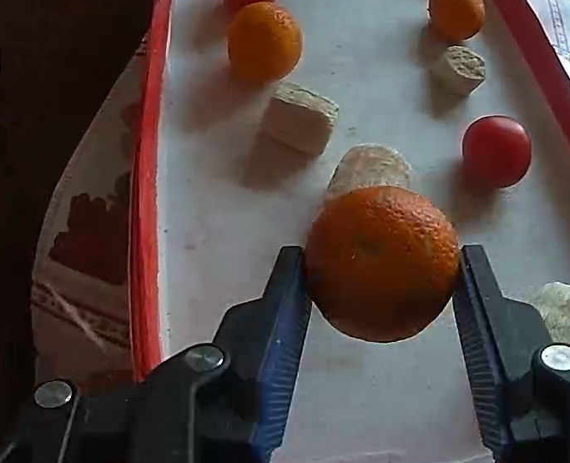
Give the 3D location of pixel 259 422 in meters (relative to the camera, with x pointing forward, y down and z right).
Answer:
(0.078, 0.031, -0.005)

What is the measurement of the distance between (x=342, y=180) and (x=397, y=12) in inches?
5.50

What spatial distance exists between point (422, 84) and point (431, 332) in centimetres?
12.8

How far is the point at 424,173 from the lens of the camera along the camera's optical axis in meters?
0.22

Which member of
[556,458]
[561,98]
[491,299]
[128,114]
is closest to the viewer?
[556,458]

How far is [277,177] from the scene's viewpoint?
0.667 feet

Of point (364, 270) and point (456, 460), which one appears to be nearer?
point (364, 270)

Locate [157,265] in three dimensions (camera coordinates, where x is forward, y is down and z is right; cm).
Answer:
(17.4, 1.3, -4.4)

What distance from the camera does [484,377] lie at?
8.3 centimetres

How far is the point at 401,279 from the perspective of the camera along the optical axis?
105mm

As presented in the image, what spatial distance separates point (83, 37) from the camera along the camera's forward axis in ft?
0.83

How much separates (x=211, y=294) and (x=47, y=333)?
0.232ft

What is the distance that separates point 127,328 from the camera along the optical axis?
0.590 feet

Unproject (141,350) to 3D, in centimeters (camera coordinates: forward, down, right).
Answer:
(13.6, 3.4, -4.0)

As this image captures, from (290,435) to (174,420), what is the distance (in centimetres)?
9.5

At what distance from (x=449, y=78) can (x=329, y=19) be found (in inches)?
2.79

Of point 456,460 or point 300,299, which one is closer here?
point 300,299

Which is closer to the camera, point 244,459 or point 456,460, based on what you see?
point 244,459

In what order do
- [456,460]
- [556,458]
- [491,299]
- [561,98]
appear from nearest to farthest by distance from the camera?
[556,458], [491,299], [456,460], [561,98]

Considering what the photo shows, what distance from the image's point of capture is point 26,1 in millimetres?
260

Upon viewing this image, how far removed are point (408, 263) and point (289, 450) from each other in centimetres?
8.8

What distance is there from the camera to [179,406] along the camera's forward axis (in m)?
0.08

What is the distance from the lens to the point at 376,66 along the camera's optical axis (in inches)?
9.59
